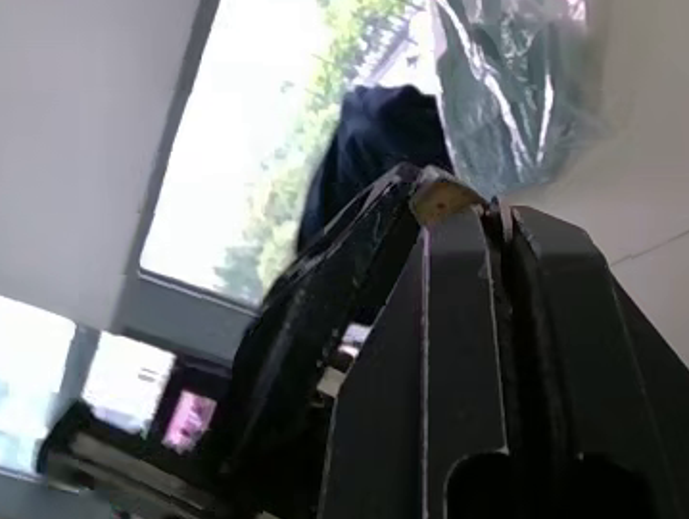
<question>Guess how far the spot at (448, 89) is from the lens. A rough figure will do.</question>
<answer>55 centimetres.</answer>
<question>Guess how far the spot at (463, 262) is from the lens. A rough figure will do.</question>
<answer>8 centimetres.</answer>
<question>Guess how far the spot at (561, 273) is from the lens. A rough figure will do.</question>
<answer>7 centimetres.</answer>
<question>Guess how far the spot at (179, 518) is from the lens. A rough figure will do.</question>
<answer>14 centimetres.</answer>
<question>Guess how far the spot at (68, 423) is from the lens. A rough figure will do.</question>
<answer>15 centimetres.</answer>
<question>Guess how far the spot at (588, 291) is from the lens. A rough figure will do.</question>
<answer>7 centimetres.</answer>
